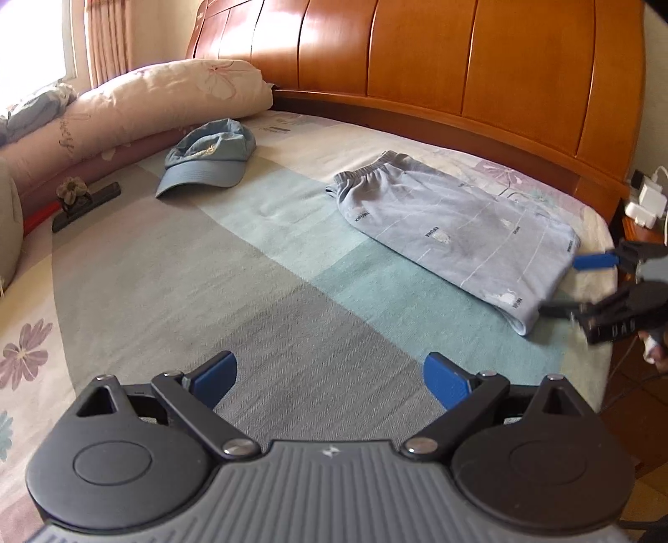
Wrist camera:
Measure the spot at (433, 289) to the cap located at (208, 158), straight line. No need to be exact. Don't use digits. forty-one centimetres
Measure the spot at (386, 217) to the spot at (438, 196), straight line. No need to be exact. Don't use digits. nine centimetres
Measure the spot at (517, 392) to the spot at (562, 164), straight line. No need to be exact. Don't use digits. fifty-seven centimetres
